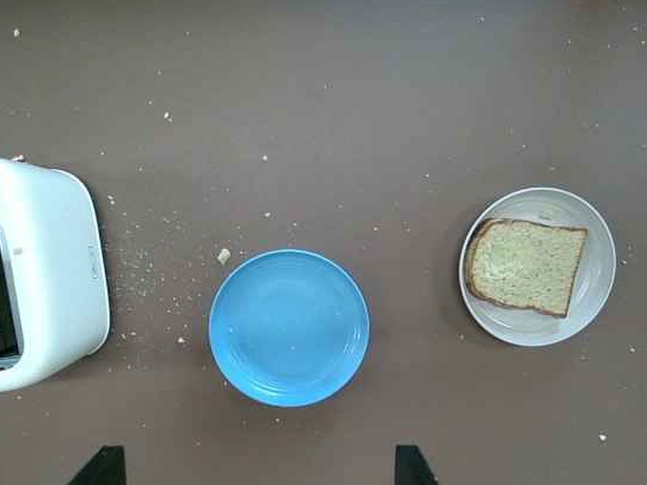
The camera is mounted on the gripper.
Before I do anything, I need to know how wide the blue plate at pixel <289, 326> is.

199 millimeters

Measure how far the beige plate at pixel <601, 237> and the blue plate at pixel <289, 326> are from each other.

404 millimeters

